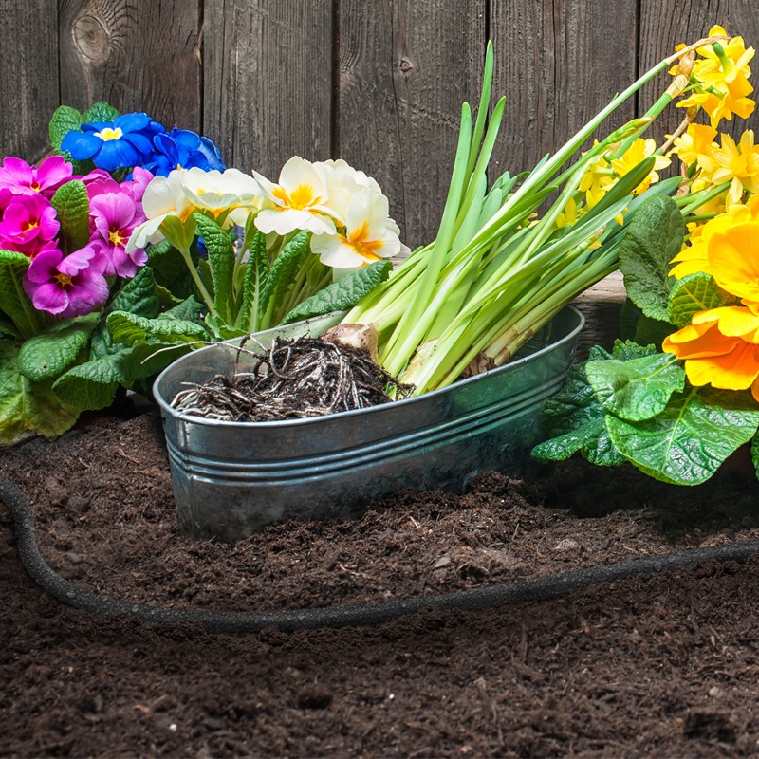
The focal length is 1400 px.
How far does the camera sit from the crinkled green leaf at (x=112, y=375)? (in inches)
35.9 in from the camera.
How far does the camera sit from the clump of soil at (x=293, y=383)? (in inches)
32.2 in from the camera.
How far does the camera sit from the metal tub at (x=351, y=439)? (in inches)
30.8 in from the camera.
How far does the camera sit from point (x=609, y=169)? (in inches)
34.5 in from the camera.
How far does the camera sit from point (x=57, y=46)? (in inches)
41.7 in from the camera.
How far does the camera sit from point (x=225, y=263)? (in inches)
35.4 in from the camera.
